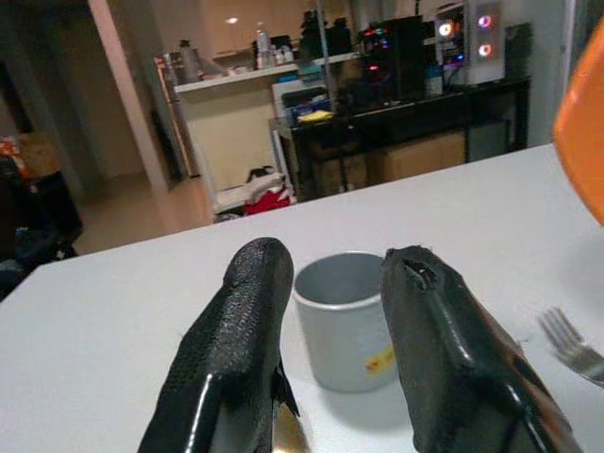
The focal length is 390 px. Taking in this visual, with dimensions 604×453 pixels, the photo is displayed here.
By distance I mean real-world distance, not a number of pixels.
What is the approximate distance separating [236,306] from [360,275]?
0.799 feet

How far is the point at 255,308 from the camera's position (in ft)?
0.222

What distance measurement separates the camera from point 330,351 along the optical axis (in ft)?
0.851

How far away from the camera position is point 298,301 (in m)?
0.259

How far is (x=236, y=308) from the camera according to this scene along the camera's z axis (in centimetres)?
6.7

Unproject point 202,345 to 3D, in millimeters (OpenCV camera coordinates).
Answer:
(-17, 19, 61)

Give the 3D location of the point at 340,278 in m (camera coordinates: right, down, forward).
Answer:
(0.028, 0.043, 0.313)

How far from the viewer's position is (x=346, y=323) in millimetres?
251

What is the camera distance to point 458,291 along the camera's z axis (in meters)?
0.072

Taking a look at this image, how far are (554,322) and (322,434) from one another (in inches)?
8.17

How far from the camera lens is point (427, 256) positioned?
0.080 m

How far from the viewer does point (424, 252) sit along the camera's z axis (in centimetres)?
8.3

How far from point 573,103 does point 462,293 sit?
16.6 cm

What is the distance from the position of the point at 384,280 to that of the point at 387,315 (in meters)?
0.012

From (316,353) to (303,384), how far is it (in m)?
0.046

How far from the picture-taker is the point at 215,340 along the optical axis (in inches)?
2.42

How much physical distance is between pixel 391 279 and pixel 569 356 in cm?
26.7

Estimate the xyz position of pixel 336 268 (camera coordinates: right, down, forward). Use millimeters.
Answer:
(24, 34, 310)
